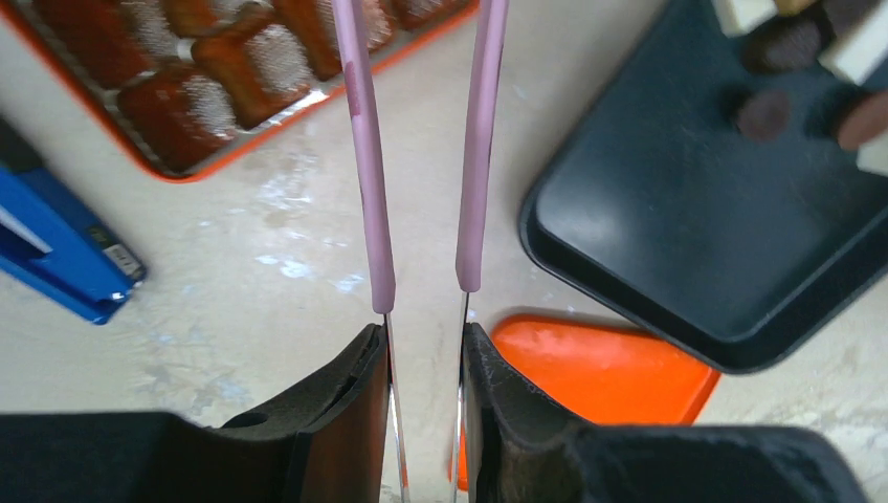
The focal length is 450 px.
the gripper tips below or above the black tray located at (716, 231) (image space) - Below
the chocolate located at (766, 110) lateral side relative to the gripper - Right
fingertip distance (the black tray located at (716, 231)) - 0.244 m
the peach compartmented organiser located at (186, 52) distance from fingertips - 0.158 m
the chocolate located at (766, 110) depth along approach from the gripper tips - 0.152 m
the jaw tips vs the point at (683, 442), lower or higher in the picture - Higher
